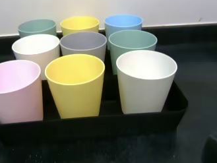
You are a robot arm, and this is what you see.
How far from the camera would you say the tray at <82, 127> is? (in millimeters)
Looks like 264 mm.

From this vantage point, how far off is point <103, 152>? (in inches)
Maybe 10.5 in.

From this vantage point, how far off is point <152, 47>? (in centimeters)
32.2 cm, roughly.

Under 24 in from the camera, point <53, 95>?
yep

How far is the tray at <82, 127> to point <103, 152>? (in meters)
Somewhere around 0.040 m.

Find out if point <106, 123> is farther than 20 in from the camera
nope

